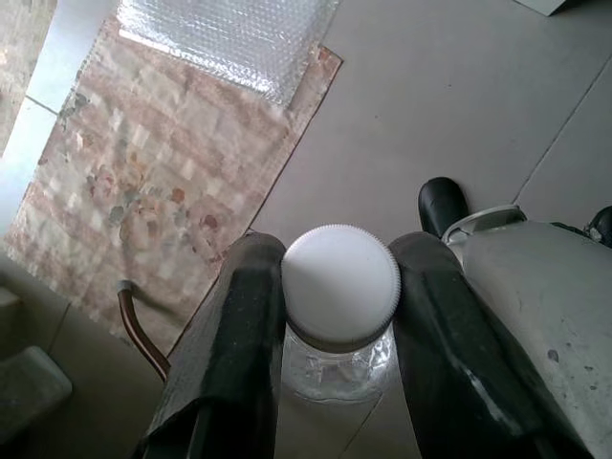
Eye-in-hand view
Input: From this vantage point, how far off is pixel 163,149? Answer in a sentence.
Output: It's 67.6 cm away.
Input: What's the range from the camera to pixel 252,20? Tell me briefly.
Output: 59.8 cm, roughly.
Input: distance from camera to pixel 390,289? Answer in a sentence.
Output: It's roughly 7.9 cm from the lens.
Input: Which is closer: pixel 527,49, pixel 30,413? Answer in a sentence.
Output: Pretty sure it's pixel 527,49.
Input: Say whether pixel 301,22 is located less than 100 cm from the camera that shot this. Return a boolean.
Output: True
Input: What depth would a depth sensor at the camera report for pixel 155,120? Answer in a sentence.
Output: The camera is 67.0 cm from pixel 155,120.
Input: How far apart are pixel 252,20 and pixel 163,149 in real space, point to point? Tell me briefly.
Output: approx 26.2 cm
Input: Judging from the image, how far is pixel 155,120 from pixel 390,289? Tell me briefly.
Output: Straight line: 68.7 cm.
